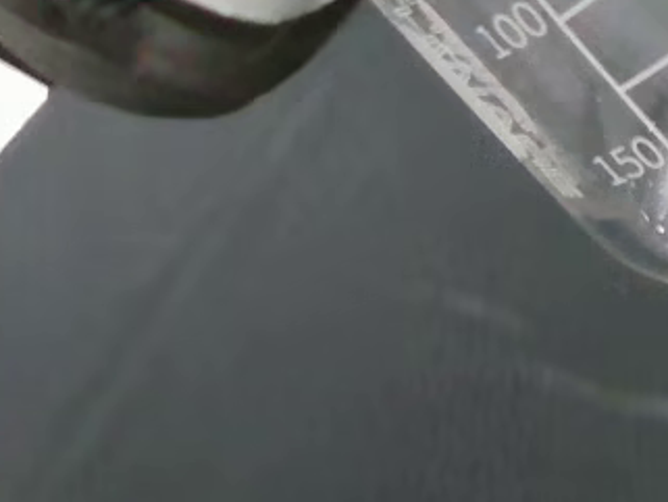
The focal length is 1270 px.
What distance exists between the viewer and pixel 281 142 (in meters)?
0.561

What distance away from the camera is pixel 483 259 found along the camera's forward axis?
0.420 meters

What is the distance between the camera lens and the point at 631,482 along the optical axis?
0.315m

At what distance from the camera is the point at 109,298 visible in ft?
1.781

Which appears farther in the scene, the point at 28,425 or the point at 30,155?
the point at 30,155

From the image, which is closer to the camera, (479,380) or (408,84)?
(479,380)

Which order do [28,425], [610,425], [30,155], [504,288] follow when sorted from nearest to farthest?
[610,425], [504,288], [28,425], [30,155]

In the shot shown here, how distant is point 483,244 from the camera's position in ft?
1.398

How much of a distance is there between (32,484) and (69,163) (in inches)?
9.64

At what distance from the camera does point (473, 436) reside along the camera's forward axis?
360mm

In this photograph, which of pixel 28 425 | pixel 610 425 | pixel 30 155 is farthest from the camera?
pixel 30 155

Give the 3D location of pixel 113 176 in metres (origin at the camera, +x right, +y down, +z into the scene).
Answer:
(-0.107, -0.036, 0.632)

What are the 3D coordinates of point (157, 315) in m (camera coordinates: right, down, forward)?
(-0.070, 0.026, 0.511)

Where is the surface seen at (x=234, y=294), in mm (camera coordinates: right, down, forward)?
(-38, 17, 491)

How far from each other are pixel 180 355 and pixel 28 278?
0.150 m

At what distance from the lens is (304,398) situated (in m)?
0.416

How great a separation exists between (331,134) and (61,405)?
157 millimetres

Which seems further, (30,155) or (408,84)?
(30,155)

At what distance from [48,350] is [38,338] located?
0.049 ft

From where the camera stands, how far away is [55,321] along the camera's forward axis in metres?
0.554

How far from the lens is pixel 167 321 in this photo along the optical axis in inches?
19.78

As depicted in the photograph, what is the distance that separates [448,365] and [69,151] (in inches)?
14.00

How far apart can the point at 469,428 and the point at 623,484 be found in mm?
59
